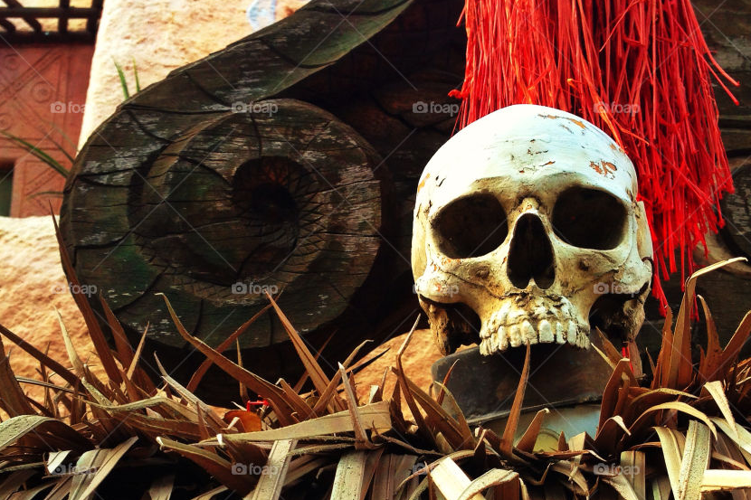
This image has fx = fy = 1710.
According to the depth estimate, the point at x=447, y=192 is 1.16 meters from the camera.
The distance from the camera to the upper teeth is 1.10 meters.
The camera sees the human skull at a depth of 1.13 meters.
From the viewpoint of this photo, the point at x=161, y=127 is 1.41 meters away.
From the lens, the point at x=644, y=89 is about 1.33 meters away.
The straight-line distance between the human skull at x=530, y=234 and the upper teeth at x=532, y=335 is 0.08 meters.
